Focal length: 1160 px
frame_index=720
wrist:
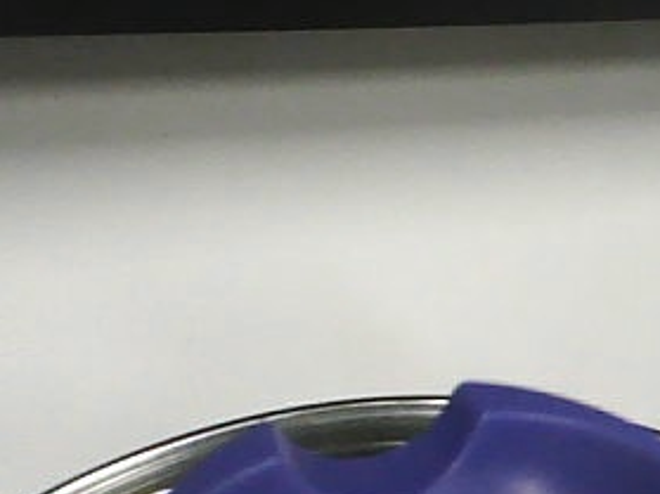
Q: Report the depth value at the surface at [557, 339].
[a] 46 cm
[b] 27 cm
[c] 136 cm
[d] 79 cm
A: a
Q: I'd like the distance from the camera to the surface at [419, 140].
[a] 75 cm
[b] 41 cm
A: b
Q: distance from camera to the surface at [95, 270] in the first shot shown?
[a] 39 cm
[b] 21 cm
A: a
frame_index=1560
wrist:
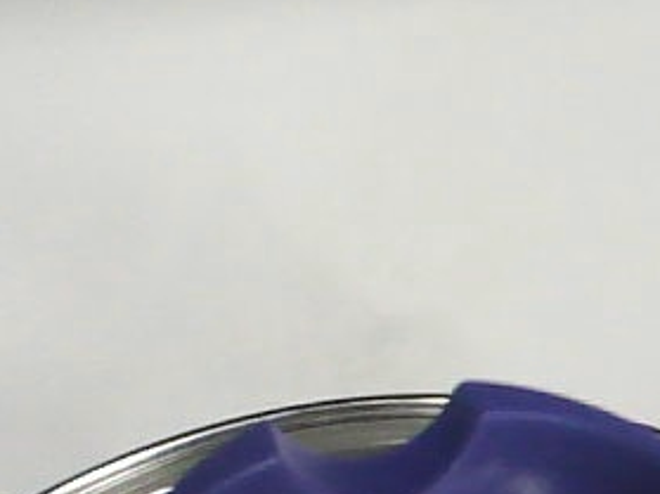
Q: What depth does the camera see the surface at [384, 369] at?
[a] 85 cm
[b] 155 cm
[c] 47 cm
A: c
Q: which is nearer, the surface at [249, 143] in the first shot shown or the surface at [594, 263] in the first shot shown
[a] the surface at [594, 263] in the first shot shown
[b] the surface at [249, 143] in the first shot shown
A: b
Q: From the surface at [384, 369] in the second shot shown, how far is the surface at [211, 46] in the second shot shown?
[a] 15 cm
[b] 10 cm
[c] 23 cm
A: a
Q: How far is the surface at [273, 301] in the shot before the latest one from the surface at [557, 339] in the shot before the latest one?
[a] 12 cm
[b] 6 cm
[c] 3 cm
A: a
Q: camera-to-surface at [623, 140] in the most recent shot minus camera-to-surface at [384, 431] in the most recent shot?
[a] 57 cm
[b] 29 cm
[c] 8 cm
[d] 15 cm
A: b
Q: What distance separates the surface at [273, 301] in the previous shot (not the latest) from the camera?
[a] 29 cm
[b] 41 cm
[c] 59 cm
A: b
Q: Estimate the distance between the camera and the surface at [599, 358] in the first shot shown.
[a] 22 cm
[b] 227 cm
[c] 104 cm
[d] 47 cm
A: d
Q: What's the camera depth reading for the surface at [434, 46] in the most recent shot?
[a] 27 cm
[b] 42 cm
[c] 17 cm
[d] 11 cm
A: b
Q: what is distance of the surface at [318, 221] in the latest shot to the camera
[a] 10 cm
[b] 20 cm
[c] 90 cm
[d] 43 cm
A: d
